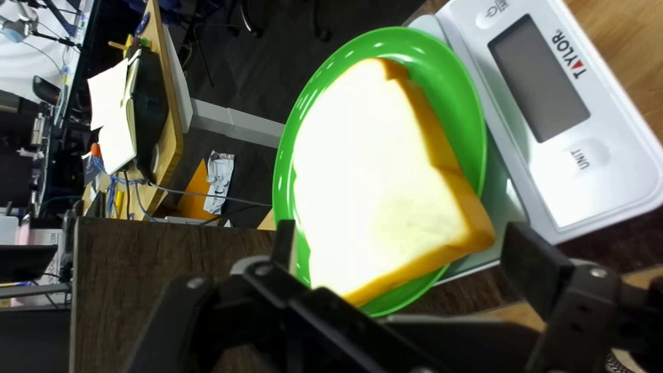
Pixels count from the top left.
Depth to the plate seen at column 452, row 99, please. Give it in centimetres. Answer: ~18.9 centimetres
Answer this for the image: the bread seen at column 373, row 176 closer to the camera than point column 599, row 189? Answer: Nope
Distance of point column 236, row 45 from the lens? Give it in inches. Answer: ~108.2 inches
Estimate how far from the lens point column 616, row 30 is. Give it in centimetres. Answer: ~29.6 centimetres
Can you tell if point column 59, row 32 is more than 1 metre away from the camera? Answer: Yep
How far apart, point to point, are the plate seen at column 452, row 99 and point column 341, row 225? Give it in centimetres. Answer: ~8.6 centimetres
